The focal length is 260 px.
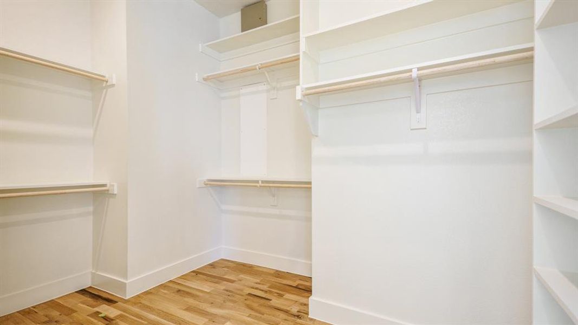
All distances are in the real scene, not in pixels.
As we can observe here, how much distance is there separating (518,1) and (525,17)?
3.5 inches

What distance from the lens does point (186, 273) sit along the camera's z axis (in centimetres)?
257

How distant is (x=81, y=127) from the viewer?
2.30 metres

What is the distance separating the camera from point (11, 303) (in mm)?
1896

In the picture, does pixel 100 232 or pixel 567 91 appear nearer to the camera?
pixel 567 91

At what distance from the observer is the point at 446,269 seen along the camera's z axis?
1508 millimetres

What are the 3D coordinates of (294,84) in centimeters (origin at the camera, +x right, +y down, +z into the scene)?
(6, -77, 259)

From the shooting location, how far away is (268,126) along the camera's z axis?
2773 millimetres

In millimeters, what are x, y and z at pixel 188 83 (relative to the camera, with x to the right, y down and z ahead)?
(-1008, -798, 2664)

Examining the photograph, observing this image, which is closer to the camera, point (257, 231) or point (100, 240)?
point (100, 240)

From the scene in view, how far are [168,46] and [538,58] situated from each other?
8.60 ft

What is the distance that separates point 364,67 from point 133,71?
1.83m

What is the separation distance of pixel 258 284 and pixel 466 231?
1.69 metres

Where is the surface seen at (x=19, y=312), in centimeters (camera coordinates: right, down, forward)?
(-194, 108, 191)

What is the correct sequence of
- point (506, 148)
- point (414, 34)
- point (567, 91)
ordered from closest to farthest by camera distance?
point (567, 91), point (506, 148), point (414, 34)

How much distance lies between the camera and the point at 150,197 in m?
2.29

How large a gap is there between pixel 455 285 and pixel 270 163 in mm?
1831

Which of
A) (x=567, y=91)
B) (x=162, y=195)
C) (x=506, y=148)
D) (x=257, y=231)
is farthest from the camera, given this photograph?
(x=257, y=231)

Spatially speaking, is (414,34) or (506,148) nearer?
(506,148)

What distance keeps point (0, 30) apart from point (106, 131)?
91 cm

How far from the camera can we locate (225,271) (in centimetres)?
264

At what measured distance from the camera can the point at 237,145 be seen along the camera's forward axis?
295 centimetres

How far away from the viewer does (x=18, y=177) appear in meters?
1.94
